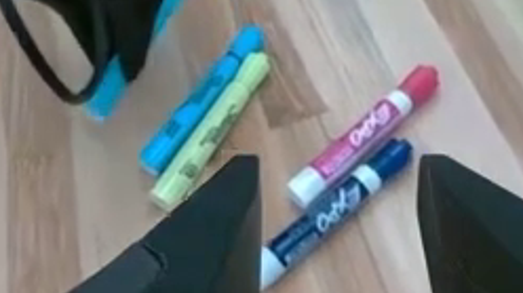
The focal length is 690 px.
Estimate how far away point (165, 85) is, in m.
0.481
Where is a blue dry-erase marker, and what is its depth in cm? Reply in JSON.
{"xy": [157, 154], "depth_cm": 42.6}
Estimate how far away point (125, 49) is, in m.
0.435
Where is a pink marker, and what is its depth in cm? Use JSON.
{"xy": [349, 150], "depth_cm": 40.0}
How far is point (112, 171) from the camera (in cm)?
44.4
